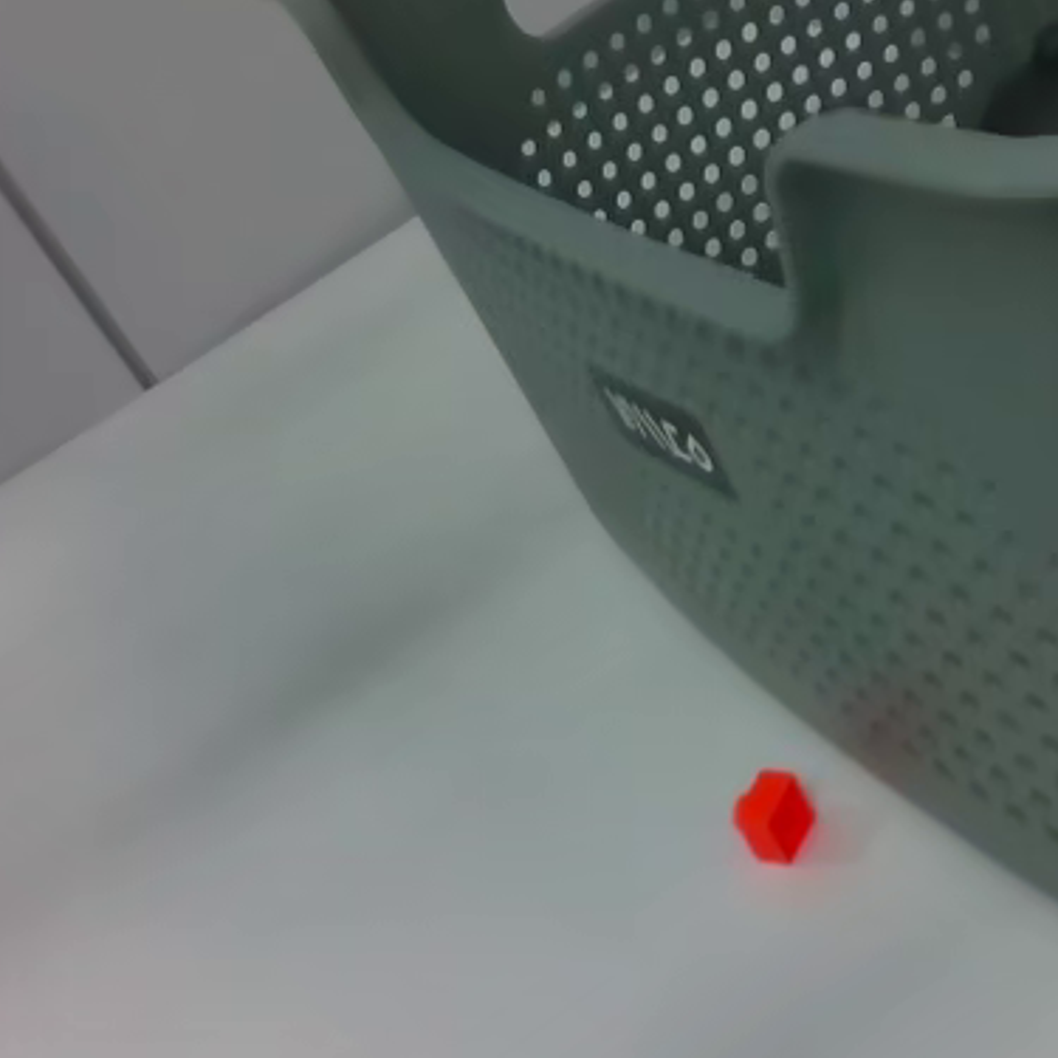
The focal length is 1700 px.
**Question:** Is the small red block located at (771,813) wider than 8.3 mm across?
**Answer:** Yes

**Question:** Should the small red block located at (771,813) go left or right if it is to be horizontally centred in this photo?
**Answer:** left

